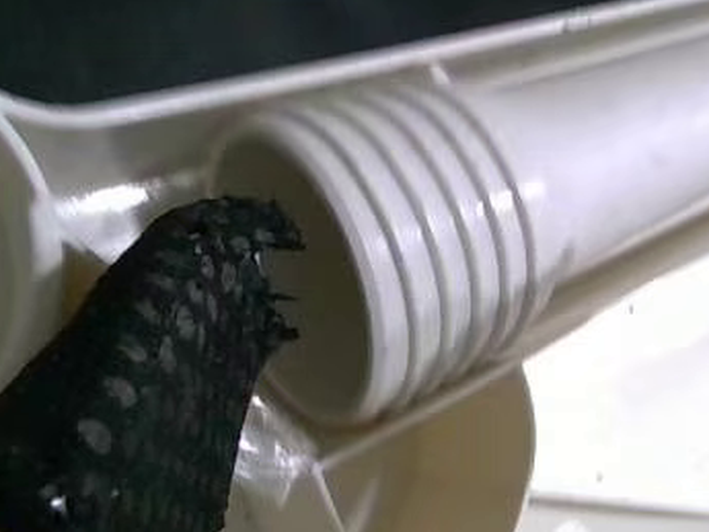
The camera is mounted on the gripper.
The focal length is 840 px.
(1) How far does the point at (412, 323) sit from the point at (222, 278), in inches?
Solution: 1 inch.
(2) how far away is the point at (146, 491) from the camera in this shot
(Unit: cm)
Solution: 7 centimetres.
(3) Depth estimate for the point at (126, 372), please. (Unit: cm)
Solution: 7 centimetres.
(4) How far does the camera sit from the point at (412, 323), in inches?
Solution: 4 inches.
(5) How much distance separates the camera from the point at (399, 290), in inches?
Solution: 4 inches.
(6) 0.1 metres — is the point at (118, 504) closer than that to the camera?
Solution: Yes.
